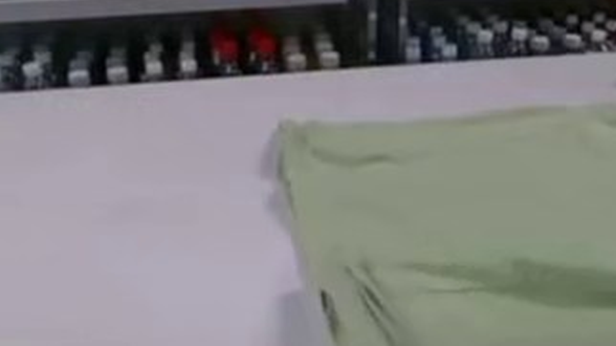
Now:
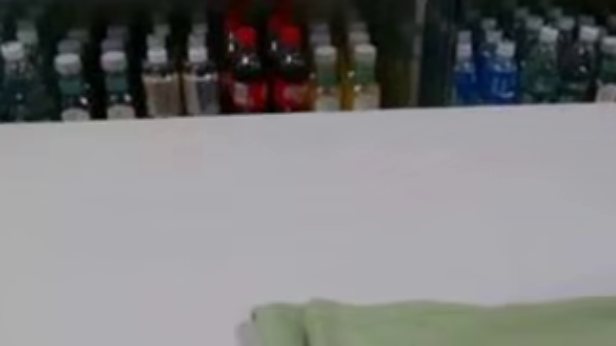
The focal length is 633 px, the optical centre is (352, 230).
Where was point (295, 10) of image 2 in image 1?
[270, 27]
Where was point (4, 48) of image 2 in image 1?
[25, 67]
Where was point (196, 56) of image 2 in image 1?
[186, 67]
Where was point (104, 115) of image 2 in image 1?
hidden
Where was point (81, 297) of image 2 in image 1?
[145, 166]
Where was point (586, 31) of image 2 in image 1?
[517, 32]
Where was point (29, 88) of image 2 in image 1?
hidden
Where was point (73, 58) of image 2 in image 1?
[83, 73]
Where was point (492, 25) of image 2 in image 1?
[438, 32]
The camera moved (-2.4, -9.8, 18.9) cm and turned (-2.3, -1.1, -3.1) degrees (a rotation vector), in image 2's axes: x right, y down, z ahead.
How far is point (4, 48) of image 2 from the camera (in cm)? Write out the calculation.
Match in image 1: (25, 67)
Lens distortion: small
With the camera's turn undone = (25, 67) rotated by (2.3, 1.1, 3.1) degrees = (46, 24)
Parallax in x = 46 - 4 = 42 px
Pixels from centre = 46 - 352 = -306 px
Depth = (focal length * move right - pixels from centre * move ahead) / parallax = (633 * (-2.4) - (-306) * 18.9) / 42 = (-1519.2 - (-5783.4)) / 42 = 4264.2 / 42 = 101.5 cm
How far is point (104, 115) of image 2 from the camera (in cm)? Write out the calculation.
Match in image 1: hidden, so can't triangulate
Depth by eye ≈ 111.0 cm
